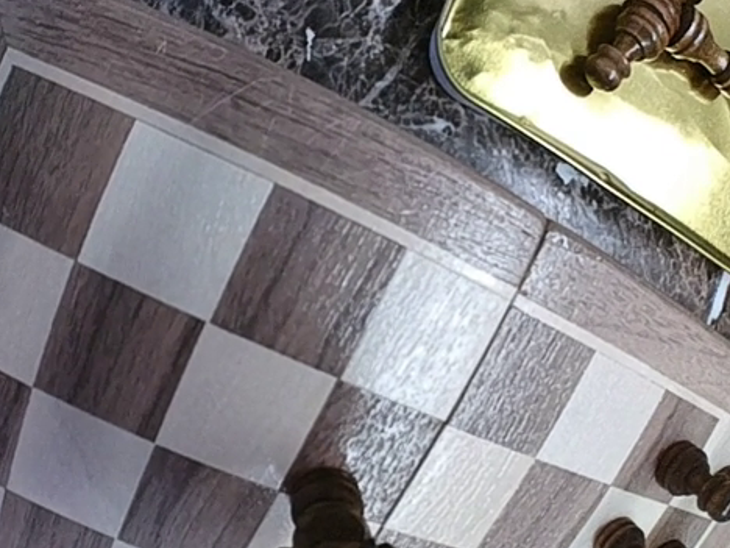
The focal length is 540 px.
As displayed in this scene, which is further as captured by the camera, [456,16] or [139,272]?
[456,16]

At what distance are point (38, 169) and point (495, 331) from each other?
0.335ft

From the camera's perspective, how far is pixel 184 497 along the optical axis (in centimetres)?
11.0

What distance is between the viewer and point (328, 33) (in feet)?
0.41

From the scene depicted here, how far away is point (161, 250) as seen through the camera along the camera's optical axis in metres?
0.10

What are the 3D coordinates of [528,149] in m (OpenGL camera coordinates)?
(0.045, 0.034, -0.139)

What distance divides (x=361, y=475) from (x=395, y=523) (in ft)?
0.06

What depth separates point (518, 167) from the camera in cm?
14.0

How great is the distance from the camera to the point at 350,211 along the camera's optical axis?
0.345ft

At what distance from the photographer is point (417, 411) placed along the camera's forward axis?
0.12 meters

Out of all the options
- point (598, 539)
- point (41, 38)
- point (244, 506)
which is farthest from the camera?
point (598, 539)

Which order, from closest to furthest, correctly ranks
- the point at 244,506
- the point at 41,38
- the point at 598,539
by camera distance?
the point at 41,38
the point at 244,506
the point at 598,539

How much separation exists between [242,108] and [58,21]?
0.04 metres

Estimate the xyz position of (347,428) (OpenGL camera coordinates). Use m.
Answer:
(-0.004, -0.034, -0.114)

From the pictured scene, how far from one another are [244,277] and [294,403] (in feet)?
0.10

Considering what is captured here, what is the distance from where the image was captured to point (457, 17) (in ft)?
0.42

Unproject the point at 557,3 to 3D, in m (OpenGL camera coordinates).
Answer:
(0.055, 0.076, -0.132)

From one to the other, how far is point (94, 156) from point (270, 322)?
0.159 ft

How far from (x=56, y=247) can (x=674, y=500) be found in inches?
7.14

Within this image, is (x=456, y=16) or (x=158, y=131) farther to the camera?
(x=456, y=16)

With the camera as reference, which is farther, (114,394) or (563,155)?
(563,155)

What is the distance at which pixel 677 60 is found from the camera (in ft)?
0.46

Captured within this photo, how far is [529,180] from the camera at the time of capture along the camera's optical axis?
141mm
